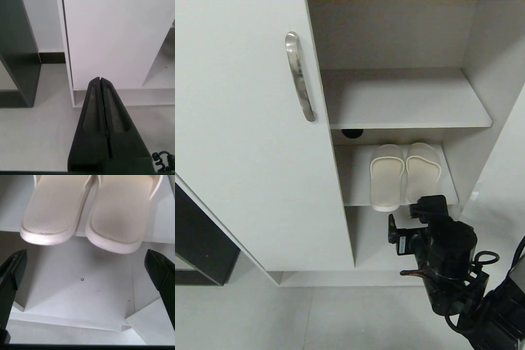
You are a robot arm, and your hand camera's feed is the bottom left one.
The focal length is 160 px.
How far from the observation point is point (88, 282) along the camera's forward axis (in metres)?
0.401

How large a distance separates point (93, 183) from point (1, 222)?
14.1cm

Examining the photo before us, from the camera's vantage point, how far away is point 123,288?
1.348 ft

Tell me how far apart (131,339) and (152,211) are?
1.176 feet

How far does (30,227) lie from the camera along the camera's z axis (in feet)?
0.605

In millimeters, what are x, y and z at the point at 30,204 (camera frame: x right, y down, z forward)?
(-74, -75, 202)

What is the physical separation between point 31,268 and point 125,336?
1.053 feet

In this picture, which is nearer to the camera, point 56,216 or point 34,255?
point 56,216

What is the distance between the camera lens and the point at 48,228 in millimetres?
184

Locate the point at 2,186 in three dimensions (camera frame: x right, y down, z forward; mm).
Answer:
(-129, -115, 232)

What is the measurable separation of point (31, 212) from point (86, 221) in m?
0.071

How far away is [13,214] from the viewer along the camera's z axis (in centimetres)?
21.0

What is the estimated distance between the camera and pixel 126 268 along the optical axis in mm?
436

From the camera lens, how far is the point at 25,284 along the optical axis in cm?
40.6

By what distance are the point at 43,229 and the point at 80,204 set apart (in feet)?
0.197

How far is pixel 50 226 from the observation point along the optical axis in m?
0.186

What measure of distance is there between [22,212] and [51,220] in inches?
2.12

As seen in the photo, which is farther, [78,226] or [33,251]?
[33,251]

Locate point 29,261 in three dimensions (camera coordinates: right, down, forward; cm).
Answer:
(-16.2, -0.3, 43.4)

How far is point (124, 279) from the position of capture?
0.420 metres
